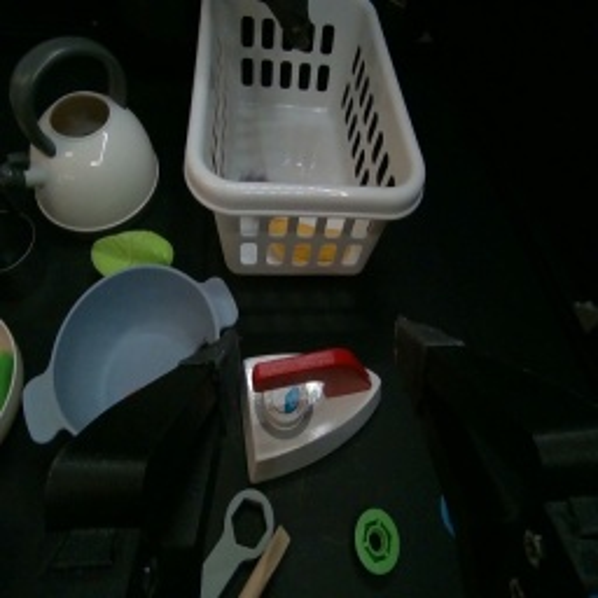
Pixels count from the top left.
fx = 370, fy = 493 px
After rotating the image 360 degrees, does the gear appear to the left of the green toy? No
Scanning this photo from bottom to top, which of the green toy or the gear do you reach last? The green toy
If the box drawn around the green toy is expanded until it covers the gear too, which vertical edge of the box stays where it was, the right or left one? Left
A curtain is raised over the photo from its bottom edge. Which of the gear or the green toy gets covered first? The gear
